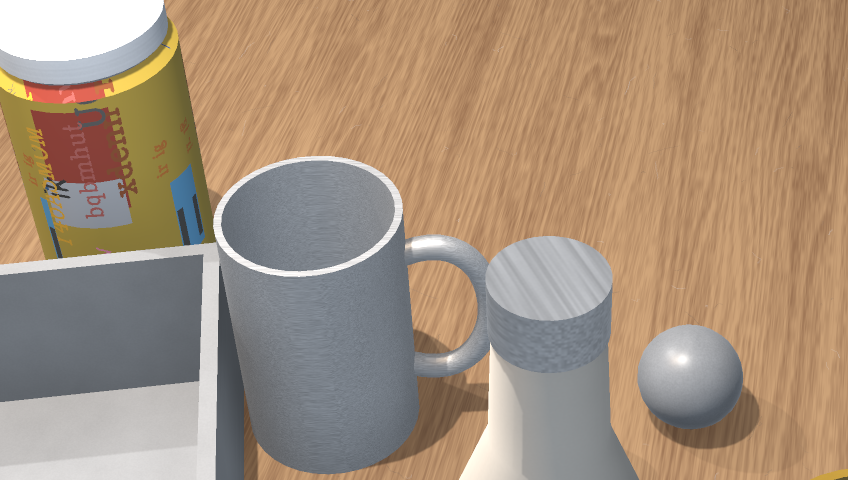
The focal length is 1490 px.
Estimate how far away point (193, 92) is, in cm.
83.0
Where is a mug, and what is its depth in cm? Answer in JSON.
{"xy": [332, 321], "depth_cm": 55.8}
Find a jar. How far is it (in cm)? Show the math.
Location: (102, 126)
Endpoints: (11, 139), (191, 105)
Size in pixels = √((191 − 11)² + (139 − 105)²) = 183 px
Physical size ≈ 7.6 cm
Depth = focal length × physical size ÷ size in pixels = 1490 × 7.6 ÷ 183 = 61.9 cm
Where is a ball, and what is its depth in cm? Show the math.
Location: (690, 377)
Endpoints: (638, 377), (742, 377)
Size in pixels = 742 − 638 = 104 px
Physical size ≈ 4.1 cm
Depth = focal length × physical size ÷ size in pixels = 1490 × 4.1 ÷ 104 = 58.7 cm
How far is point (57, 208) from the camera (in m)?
0.633
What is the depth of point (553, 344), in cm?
34.6
